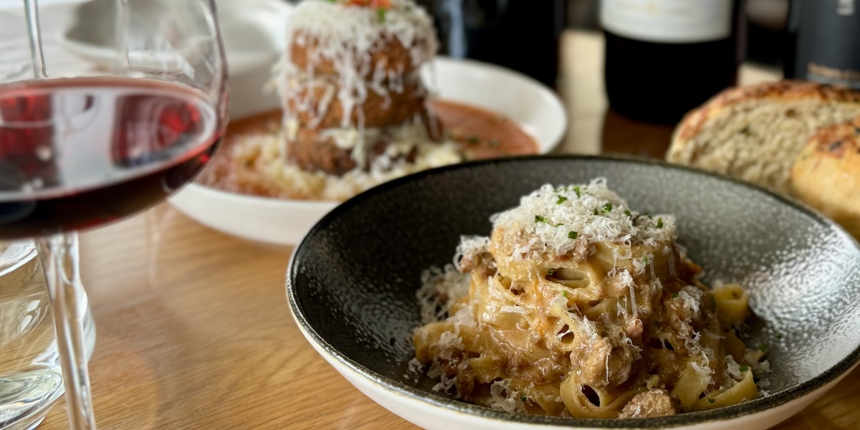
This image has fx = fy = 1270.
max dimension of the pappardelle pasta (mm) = 144
